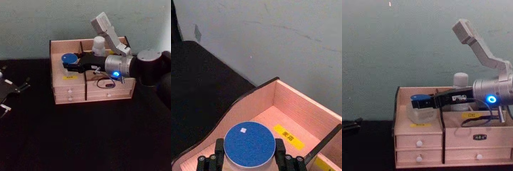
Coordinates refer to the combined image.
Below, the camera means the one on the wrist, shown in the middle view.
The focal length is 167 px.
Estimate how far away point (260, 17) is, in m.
0.349
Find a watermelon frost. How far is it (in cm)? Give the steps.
Pixel: (249, 144)
Opposite edges: (224, 141), (273, 155)
Apparent span = sqrt((273 - 224)^2 + (155 - 141)^2) = 51 px
Real span: about 4.5 cm
Depth = focal length * real span / apparent span = 167 * 4.5 / 51 = 14.7 cm
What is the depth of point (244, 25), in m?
0.405
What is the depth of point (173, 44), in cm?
70.8
